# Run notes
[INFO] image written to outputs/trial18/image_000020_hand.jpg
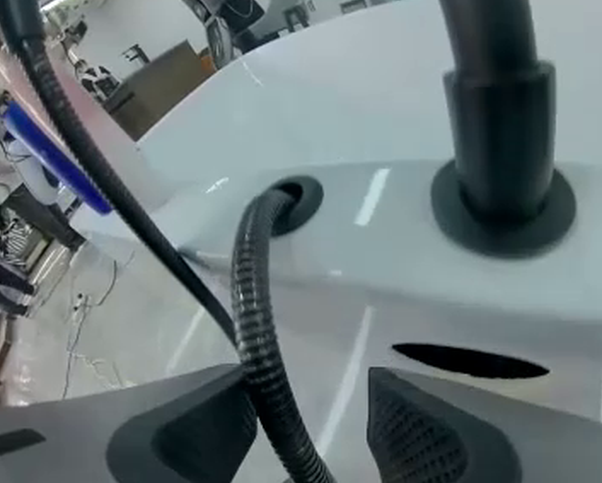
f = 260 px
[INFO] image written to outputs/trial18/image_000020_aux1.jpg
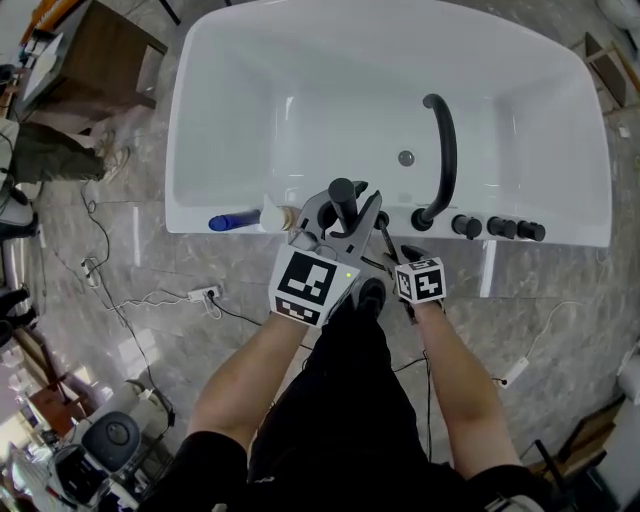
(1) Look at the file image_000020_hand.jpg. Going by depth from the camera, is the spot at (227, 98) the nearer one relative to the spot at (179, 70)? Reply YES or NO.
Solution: YES
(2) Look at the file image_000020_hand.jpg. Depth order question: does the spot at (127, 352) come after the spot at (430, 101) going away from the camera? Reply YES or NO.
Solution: YES
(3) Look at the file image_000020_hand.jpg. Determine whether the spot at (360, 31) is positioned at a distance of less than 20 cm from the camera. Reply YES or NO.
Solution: NO
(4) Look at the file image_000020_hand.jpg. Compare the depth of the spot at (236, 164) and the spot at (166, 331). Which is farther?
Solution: the spot at (166, 331)
